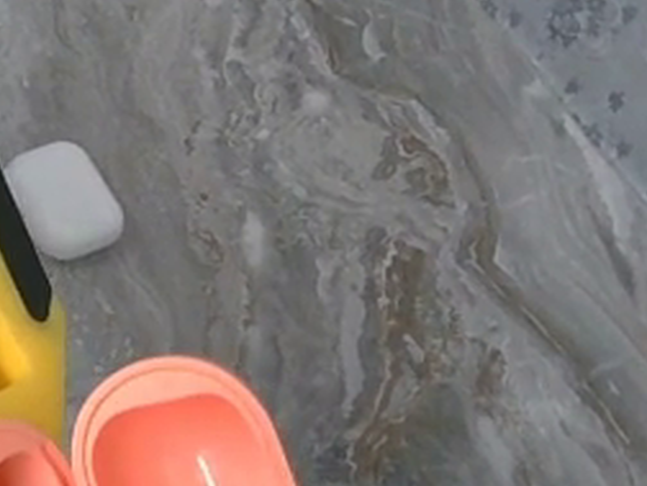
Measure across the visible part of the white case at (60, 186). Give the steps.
True span ≈ 5.7 cm
Edge pixels: (43, 148), (90, 254)
Span in pixels = √((90 − 43)² + (254 − 148)²) = 116 px
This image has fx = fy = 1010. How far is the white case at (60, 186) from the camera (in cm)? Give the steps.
Distance from the camera = focal length × true span / span in pixels = 1010 × 5.7 / 116 = 49.6 cm
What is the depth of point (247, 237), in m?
0.516
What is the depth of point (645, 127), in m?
0.619
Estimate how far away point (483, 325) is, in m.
0.525
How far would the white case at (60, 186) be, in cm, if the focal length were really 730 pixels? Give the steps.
Distance from the camera = focal length × true span / span in pixels = 730 × 5.7 / 116 = 35.9 cm
